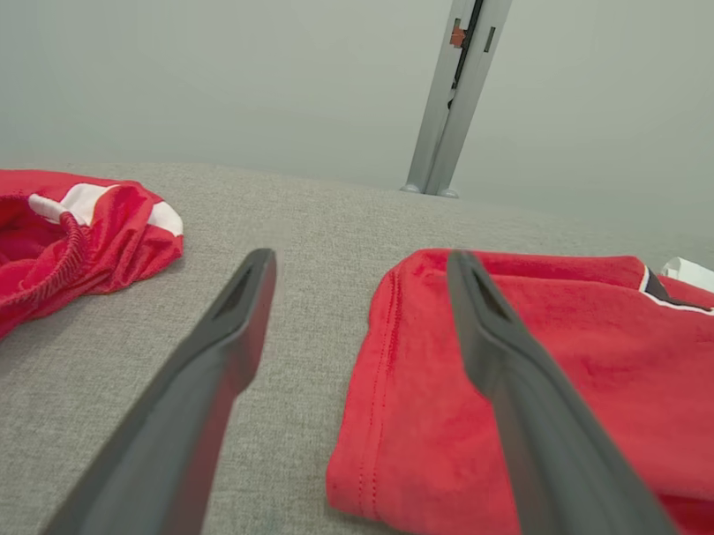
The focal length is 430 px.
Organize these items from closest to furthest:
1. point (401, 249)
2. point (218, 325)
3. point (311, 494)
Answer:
point (218, 325) → point (311, 494) → point (401, 249)

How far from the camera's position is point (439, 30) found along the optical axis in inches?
22.83

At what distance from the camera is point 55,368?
18.8 centimetres

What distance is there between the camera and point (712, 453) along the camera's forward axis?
0.172 meters

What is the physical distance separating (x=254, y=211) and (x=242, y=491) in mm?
203

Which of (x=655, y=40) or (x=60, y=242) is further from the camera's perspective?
(x=655, y=40)

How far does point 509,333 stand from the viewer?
8.1 cm

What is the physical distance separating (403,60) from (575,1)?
247mm

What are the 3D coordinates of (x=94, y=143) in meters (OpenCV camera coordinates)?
(-0.409, -0.194, 0.643)

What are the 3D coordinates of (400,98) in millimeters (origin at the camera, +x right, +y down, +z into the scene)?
(65, -256, 633)

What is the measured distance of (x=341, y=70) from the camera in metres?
0.605

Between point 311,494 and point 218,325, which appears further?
point 311,494

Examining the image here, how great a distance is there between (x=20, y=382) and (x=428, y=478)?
6.84 inches

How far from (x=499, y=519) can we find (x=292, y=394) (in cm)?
9.6

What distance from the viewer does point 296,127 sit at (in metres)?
0.650

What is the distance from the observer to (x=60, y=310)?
21.3 centimetres

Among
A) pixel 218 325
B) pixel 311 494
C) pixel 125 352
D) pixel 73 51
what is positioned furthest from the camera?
pixel 73 51

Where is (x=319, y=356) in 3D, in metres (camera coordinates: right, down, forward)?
(-0.019, 0.045, 0.219)

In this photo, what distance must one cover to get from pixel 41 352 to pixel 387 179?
58.2 centimetres

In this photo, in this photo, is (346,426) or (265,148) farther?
(265,148)

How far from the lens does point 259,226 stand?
0.992ft

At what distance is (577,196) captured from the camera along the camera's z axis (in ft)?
2.463

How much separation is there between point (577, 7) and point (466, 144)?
0.780 feet
